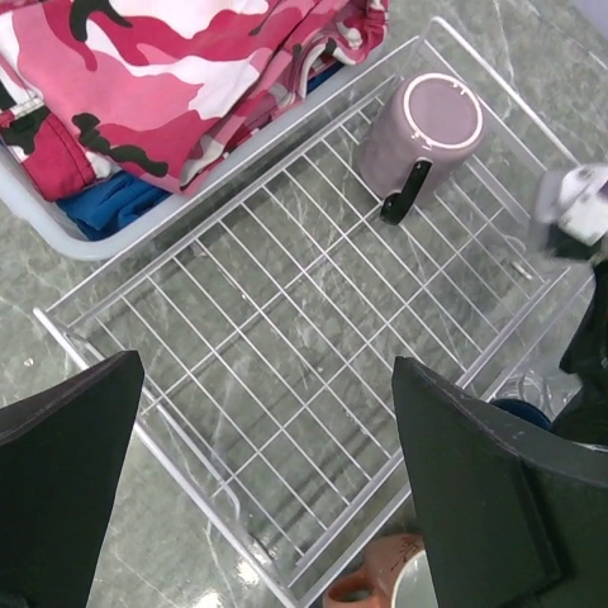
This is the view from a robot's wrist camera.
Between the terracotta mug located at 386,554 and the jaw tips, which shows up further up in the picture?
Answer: the jaw tips
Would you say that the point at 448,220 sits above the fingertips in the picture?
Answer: yes
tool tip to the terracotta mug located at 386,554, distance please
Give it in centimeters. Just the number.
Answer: 30.5
